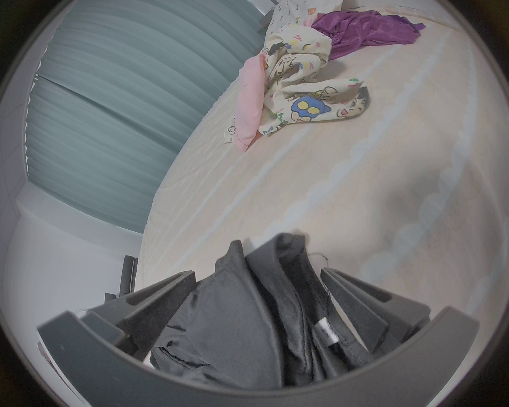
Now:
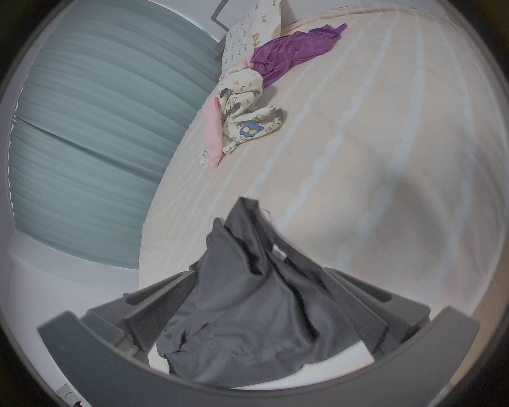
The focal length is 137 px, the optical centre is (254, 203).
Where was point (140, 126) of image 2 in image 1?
[166, 91]
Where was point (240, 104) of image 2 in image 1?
[300, 66]
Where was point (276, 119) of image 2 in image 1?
[358, 101]
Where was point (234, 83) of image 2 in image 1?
[294, 37]
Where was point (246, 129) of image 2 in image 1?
[302, 105]
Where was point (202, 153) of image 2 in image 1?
[229, 128]
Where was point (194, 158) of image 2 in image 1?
[218, 133]
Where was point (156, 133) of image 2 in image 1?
[183, 100]
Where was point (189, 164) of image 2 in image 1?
[211, 140]
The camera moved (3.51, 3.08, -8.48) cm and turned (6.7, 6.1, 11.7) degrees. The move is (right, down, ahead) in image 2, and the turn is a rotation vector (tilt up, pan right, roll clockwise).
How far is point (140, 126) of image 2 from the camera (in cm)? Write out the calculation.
Match in image 1: (166, 91)
Lens distortion: too large to triangulate
Depth by eye ≈ 97.1 cm
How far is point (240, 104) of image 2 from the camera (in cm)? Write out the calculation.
Match in image 1: (300, 66)
Lens distortion: too large to triangulate
Depth by eye ≈ 22.3 cm
